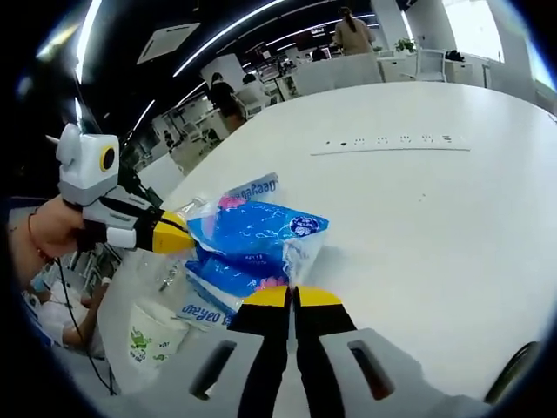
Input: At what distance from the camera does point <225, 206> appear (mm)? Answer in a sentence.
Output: Point <225, 206> has a depth from the camera of 192 mm.
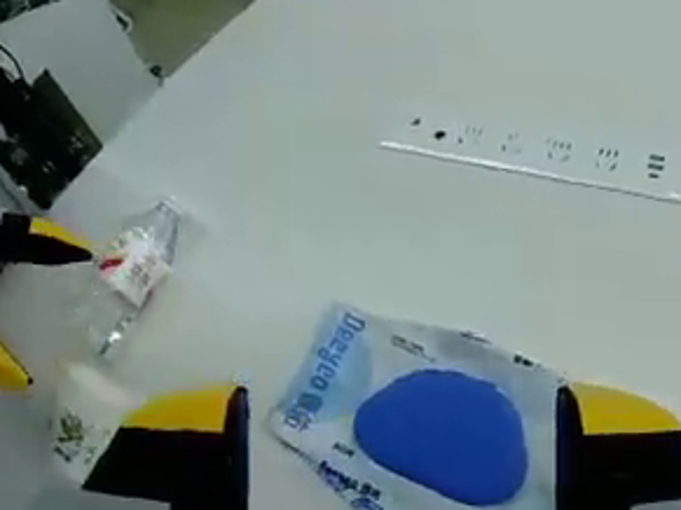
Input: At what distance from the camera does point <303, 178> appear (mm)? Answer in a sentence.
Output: Point <303, 178> has a depth from the camera of 479 mm.
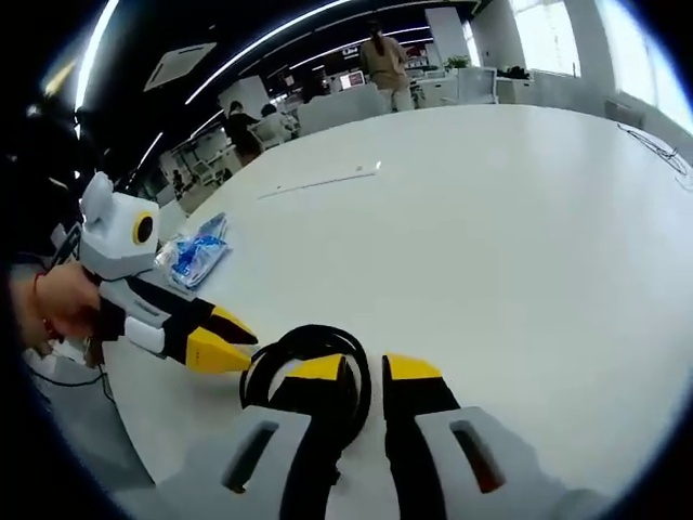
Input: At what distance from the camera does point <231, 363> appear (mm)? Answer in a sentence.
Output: Point <231, 363> has a depth from the camera of 128 mm.
